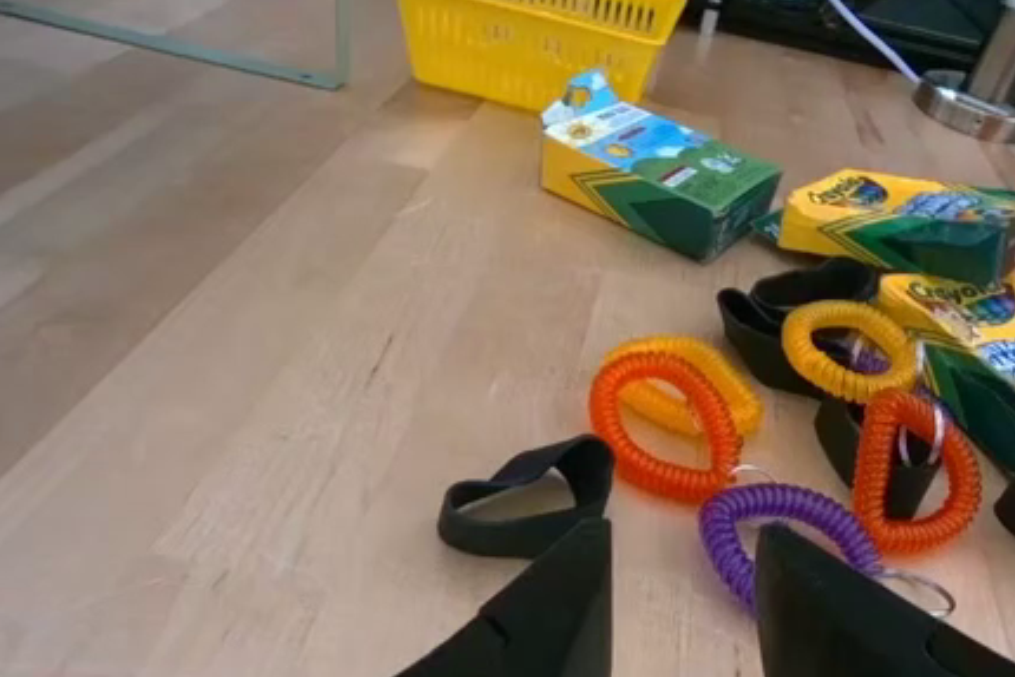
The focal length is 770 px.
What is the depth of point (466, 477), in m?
0.273
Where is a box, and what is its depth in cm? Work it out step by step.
Location: (633, 166)
Edges: (543, 115), (749, 224)
Size in the image = sqrt((749 - 543)^2 + (224 - 115)^2) = 233 px
Real size: about 13.3 cm
Depth = focal length * real size / size in the image = 770 * 13.3 / 233 = 44.0 cm
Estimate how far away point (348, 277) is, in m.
0.349
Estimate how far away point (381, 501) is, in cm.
25.9
